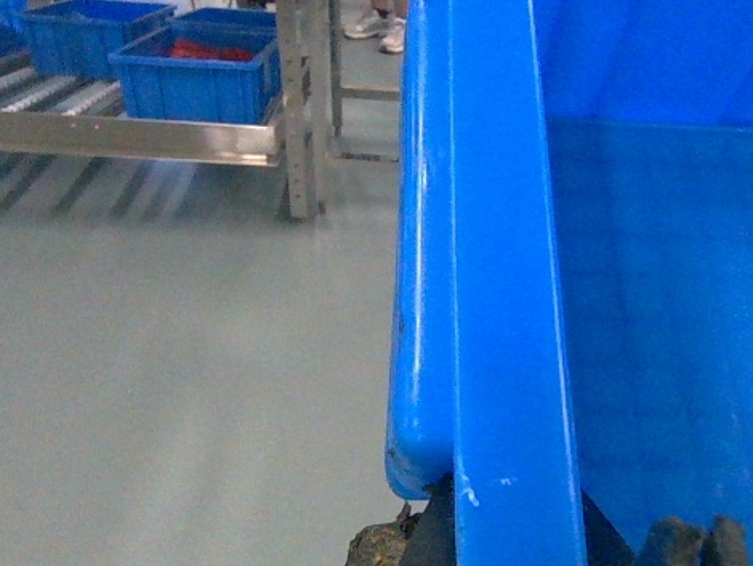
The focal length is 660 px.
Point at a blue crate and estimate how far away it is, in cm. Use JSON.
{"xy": [173, 90], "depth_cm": 149.2}
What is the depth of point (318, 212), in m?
1.886
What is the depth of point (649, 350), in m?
0.264
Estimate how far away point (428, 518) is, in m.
0.076
